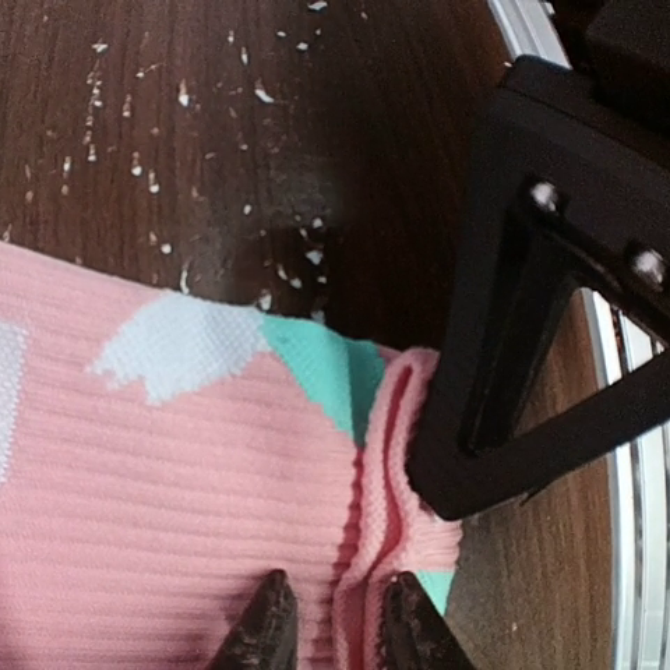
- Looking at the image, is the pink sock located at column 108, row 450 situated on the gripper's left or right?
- left
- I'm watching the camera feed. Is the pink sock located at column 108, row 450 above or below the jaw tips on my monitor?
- above
